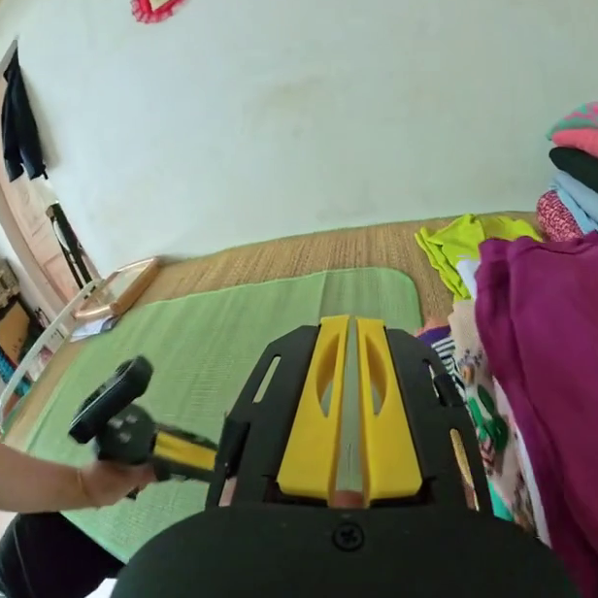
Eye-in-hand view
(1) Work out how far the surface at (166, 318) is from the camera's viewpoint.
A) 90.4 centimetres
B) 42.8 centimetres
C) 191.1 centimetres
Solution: A) 90.4 centimetres
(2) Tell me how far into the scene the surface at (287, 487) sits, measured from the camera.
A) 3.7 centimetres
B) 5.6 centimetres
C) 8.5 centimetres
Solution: B) 5.6 centimetres
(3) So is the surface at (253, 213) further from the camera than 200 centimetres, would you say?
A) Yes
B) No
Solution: B) No
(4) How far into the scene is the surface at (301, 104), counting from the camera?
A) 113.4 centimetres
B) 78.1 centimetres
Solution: B) 78.1 centimetres
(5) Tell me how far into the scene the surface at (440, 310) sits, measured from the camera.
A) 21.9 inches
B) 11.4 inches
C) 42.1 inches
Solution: A) 21.9 inches
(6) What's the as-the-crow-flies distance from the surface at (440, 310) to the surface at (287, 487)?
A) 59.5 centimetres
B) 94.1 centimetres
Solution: A) 59.5 centimetres
